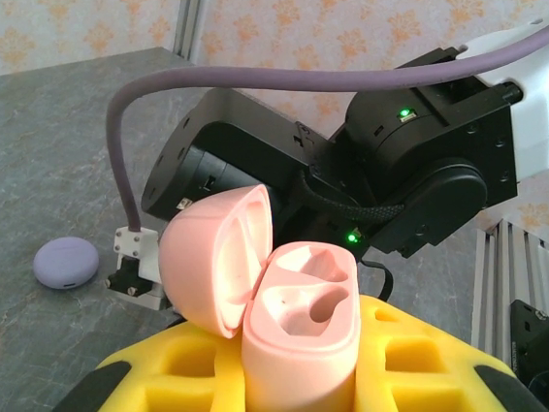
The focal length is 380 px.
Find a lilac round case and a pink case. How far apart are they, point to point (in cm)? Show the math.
Lilac round case: at (65, 262), depth ≈ 32.2 cm
Pink case: at (294, 298), depth ≈ 7.4 cm
Difference in the image plane ≈ 20.1 cm
Depth difference = 32.2 − 7.4 = 24.8 cm
Distance = √(difference in the image plane² + depth difference²) = √(20.1² + 24.8²) = 31.9 cm
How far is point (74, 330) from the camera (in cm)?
30.0
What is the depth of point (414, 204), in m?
0.163
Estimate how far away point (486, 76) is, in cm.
17.1
